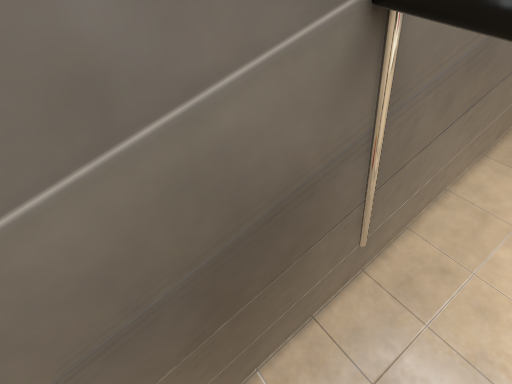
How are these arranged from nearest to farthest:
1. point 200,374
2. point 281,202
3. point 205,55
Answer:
point 205,55 < point 281,202 < point 200,374

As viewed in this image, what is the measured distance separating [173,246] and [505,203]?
60.17 inches

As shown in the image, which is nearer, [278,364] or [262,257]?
[262,257]

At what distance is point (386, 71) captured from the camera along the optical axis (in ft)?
1.694

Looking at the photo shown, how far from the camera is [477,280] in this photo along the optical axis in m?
1.159

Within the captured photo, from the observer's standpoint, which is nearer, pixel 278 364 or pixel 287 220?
pixel 287 220

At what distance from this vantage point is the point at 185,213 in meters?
0.423

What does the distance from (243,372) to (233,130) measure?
1011mm

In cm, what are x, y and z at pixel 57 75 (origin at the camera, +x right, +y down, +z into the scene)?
(-16.4, -9.6, 24.1)

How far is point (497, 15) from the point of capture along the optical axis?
0.307 metres

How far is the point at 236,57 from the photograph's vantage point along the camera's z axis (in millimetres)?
332

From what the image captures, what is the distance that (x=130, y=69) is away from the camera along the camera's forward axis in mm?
272

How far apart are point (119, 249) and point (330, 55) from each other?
400 millimetres

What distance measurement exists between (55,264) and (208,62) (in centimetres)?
29.0

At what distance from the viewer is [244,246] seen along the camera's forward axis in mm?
575

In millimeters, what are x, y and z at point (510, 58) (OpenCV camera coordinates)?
(806, -423, 922)

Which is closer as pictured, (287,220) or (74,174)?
(74,174)

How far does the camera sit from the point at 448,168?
1.233 meters

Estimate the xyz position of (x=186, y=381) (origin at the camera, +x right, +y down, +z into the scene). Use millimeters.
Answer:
(-187, 511, 784)

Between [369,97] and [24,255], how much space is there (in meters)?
0.574

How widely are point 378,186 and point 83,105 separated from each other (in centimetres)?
77.5

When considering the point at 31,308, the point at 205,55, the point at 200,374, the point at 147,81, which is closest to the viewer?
the point at 147,81

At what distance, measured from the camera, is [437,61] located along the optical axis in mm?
634
